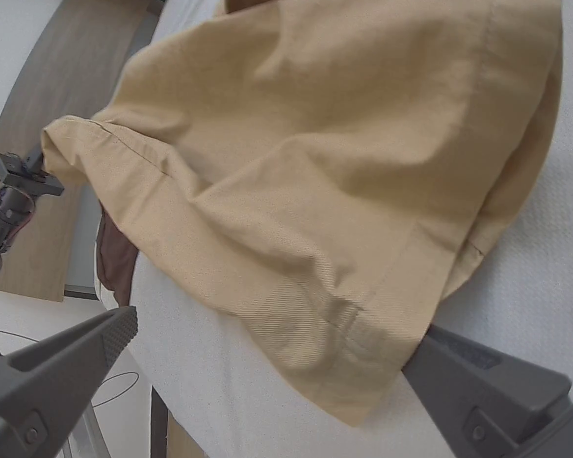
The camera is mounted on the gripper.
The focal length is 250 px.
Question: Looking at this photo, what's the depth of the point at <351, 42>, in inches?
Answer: About 3.1 inches.

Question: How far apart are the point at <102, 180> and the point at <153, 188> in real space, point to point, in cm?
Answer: The distance is about 5.9 centimetres.

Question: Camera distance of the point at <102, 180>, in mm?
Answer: The camera is 190 millimetres from the point at <102, 180>.

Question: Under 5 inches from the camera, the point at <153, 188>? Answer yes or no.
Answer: No.

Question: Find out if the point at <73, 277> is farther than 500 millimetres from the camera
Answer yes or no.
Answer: Yes.

